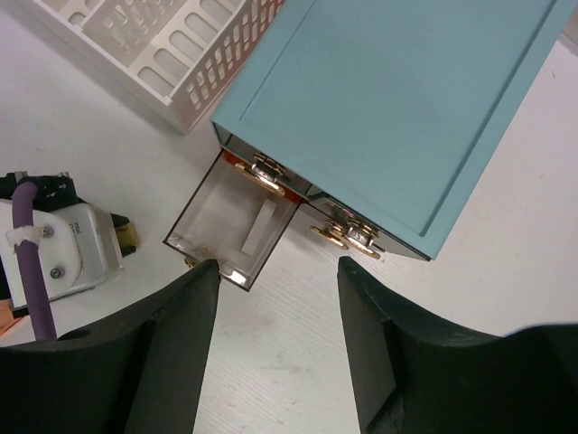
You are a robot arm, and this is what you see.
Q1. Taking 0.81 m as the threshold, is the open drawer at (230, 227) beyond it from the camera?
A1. No

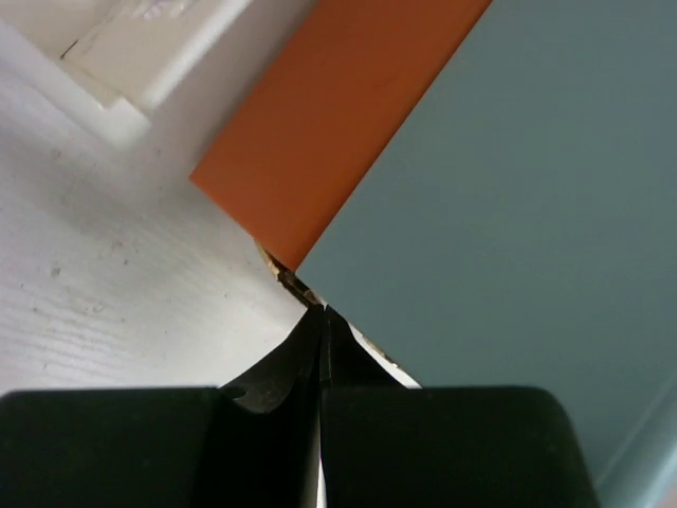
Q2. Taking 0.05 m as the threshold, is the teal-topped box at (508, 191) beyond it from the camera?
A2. Yes

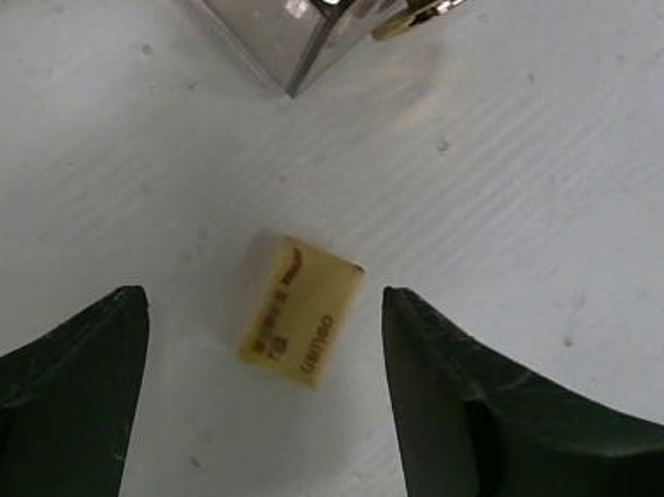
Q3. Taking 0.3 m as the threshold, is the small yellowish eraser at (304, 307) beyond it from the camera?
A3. No

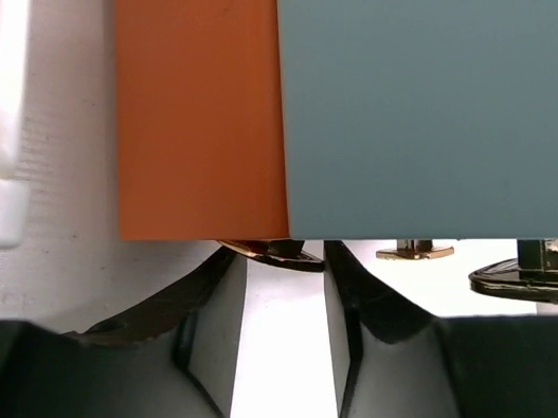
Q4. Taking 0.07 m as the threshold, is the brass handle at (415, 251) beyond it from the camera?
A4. Yes

